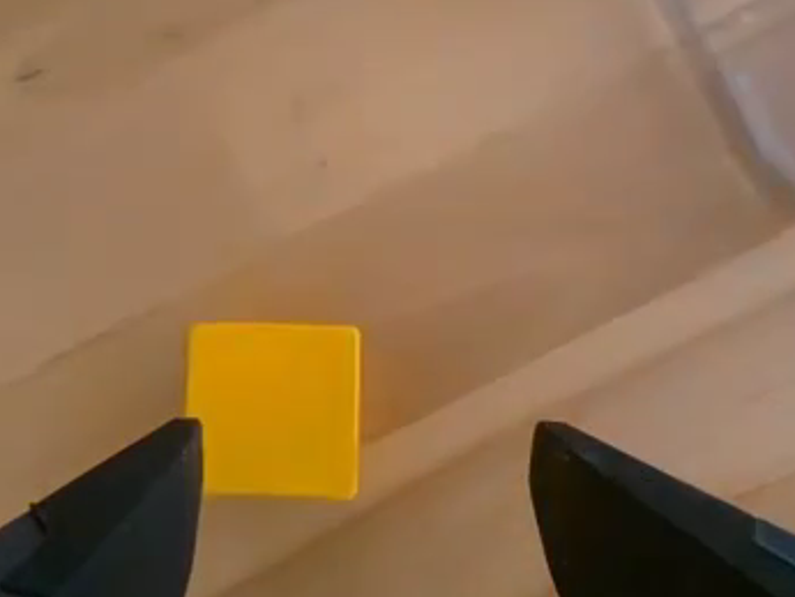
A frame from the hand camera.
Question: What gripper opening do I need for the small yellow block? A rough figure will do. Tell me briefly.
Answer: Probably around 31 millimetres.

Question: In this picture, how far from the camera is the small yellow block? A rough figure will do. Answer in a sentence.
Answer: I'd say 137 millimetres.

